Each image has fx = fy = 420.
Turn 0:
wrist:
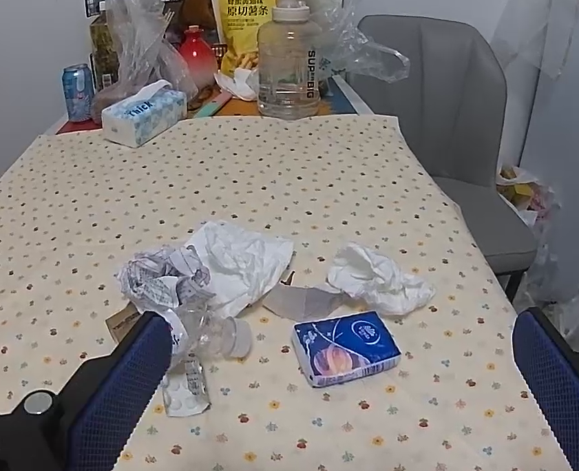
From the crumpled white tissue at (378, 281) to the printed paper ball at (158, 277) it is 7 inches.
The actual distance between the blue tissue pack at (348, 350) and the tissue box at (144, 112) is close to 21 inches.
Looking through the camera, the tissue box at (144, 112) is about 26 inches away.
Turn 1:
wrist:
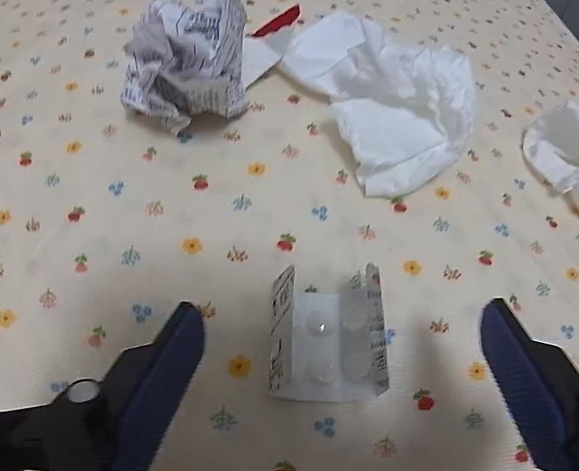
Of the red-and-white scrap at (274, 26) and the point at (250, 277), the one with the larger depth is the red-and-white scrap at (274, 26).
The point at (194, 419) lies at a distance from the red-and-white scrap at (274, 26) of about 8 inches.
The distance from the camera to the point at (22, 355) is 5 inches.
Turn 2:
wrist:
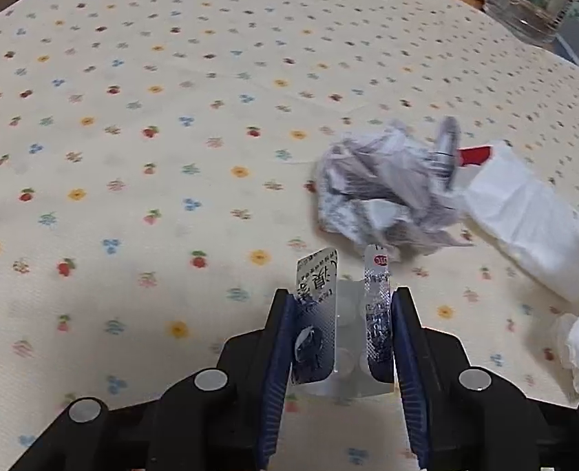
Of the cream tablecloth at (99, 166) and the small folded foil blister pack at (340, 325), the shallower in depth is the small folded foil blister pack.
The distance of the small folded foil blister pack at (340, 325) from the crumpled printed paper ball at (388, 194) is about 3 inches.
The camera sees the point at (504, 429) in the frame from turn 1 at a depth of 5 inches.
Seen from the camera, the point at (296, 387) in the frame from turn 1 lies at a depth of 5 inches.
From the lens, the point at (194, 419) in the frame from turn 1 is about 5 inches away.
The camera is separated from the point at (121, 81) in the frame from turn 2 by 9 inches.
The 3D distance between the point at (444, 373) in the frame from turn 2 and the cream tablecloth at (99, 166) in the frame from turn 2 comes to 7 inches.
